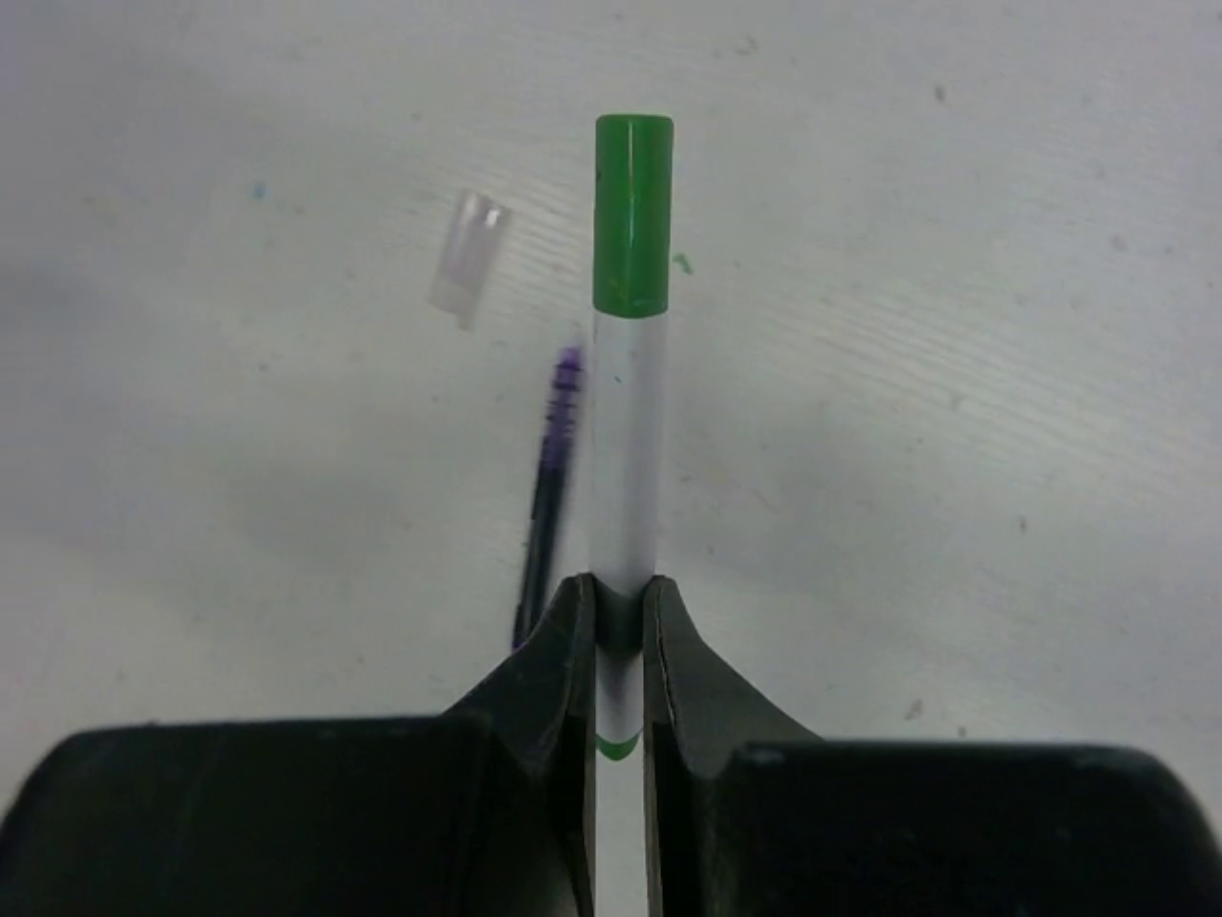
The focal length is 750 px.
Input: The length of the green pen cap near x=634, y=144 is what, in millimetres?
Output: 29 mm
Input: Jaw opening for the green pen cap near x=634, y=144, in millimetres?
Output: 11 mm
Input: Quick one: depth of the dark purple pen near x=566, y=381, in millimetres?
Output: 245 mm
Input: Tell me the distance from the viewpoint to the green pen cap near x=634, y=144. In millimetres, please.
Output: 110 mm
